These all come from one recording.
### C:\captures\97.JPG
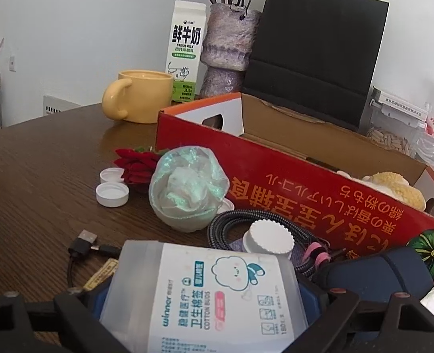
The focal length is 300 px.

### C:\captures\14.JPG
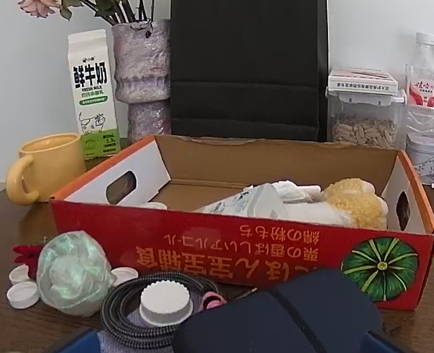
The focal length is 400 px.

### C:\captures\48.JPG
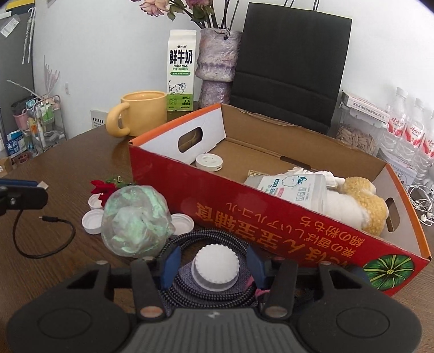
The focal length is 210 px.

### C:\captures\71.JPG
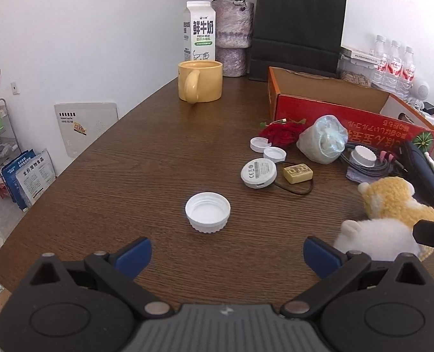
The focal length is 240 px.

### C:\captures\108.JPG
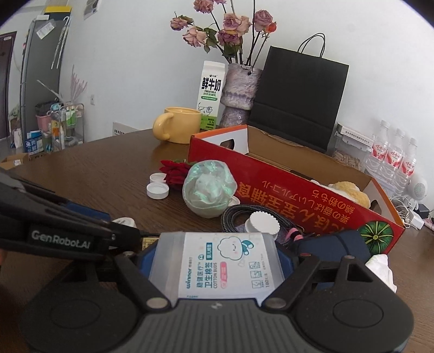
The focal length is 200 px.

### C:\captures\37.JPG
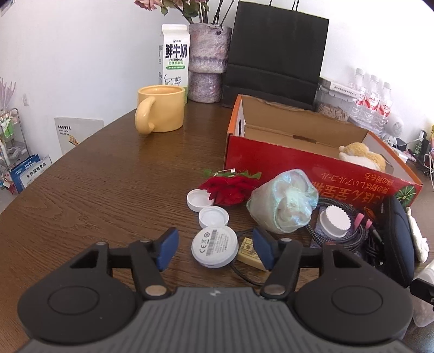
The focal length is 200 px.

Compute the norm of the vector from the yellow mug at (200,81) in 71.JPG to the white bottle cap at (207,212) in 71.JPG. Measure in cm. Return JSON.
{"estimate_cm": 32.7}
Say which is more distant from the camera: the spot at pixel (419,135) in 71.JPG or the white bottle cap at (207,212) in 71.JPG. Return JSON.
{"estimate": "spot at pixel (419,135) in 71.JPG"}
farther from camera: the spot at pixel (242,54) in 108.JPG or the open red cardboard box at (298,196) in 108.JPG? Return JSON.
{"estimate": "spot at pixel (242,54) in 108.JPG"}
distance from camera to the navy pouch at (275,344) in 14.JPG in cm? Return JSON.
{"estimate_cm": 20.8}
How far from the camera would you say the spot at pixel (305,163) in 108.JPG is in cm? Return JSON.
{"estimate_cm": 42.6}
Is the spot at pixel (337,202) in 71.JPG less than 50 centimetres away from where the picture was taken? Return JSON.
{"estimate": true}
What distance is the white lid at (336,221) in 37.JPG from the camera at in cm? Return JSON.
{"estimate_cm": 19.5}
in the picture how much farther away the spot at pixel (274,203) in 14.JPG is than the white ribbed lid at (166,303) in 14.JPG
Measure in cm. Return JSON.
{"estimate_cm": 4.7}
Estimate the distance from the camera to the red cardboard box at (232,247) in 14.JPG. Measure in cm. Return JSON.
{"estimate_cm": 30.4}
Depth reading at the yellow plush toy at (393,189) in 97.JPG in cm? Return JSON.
{"estimate_cm": 28.1}
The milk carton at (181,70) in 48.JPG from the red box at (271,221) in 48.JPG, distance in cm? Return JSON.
{"estimate_cm": 47.9}
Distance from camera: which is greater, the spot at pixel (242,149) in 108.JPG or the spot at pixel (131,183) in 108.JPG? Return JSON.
{"estimate": "spot at pixel (242,149) in 108.JPG"}
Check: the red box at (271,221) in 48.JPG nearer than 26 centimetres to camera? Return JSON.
{"estimate": true}
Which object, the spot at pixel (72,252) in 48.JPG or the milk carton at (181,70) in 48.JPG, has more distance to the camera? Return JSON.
{"estimate": "milk carton at (181,70) in 48.JPG"}
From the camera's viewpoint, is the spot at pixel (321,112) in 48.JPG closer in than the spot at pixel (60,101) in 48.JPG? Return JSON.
{"estimate": true}
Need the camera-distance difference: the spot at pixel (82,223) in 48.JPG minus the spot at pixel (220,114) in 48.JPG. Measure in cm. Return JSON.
{"estimate_cm": -18.2}
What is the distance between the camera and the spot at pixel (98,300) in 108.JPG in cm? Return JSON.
{"estimate_cm": 5.0}
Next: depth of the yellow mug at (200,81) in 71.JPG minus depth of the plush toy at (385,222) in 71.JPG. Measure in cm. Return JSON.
{"estimate_cm": 29.1}
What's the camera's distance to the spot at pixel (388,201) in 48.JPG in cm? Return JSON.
{"estimate_cm": 23.5}
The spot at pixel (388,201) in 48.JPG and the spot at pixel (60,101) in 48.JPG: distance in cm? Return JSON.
{"estimate_cm": 193.0}
